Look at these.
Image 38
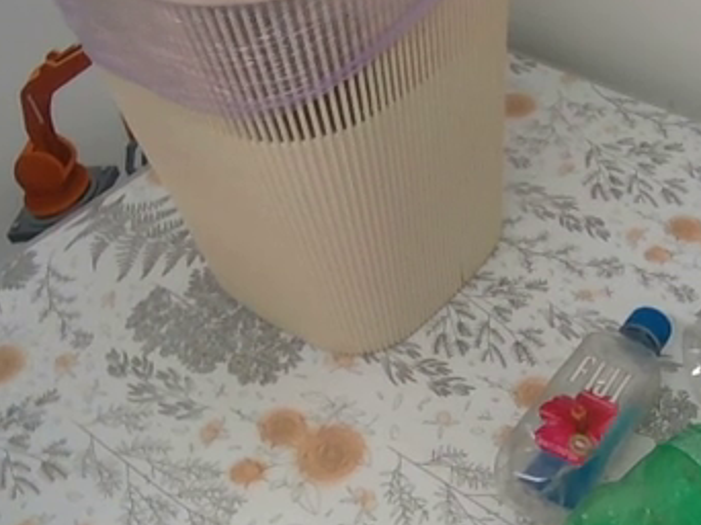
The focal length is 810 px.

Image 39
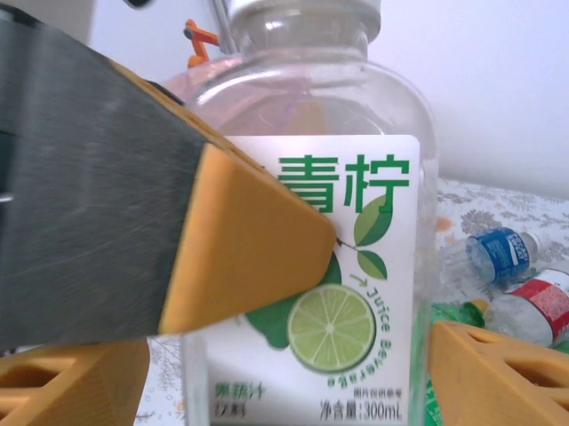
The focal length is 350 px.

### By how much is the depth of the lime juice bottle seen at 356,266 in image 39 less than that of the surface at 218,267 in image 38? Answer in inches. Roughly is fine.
21 inches

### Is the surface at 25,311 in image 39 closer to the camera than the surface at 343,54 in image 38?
yes

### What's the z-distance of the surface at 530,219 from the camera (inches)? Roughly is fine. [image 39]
21 inches

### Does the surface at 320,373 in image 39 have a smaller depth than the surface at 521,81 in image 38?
yes

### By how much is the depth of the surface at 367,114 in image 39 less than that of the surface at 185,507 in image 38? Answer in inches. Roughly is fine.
17 inches

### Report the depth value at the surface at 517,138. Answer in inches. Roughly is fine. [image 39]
23 inches

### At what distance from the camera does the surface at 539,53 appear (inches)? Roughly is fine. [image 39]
20 inches

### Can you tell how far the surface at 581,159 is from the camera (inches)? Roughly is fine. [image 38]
27 inches

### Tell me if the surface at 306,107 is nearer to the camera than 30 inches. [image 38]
yes

